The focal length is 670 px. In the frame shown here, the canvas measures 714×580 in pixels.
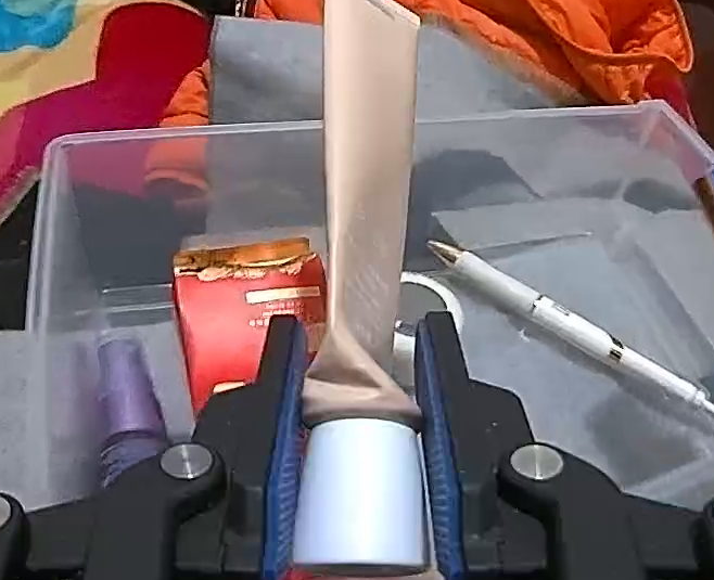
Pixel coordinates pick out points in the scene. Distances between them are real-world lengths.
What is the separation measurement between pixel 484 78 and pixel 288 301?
10.38 inches

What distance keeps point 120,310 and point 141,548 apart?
0.20 m

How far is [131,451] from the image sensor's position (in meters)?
0.19

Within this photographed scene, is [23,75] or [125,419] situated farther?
[23,75]

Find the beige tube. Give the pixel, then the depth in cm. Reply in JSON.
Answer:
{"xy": [365, 171], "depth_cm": 12.5}

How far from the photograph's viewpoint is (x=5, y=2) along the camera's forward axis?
1.585 feet

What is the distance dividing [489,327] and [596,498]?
0.649ft

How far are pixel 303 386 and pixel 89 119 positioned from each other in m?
0.36

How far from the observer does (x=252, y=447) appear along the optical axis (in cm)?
9.0

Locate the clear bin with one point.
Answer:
[619, 226]

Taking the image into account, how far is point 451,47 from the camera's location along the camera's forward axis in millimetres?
416

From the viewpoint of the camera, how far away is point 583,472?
0.263 ft

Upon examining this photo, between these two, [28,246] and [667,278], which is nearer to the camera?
[667,278]

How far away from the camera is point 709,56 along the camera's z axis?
6.110 ft

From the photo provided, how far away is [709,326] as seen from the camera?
0.889 feet

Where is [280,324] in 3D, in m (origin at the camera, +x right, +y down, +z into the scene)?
(-0.013, 0.006, 0.115)

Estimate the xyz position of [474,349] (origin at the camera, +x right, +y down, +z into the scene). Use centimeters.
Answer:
(4.7, 2.5, 26.4)

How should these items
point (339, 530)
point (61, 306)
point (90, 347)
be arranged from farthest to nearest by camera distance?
point (90, 347)
point (61, 306)
point (339, 530)

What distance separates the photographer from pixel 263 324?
228mm
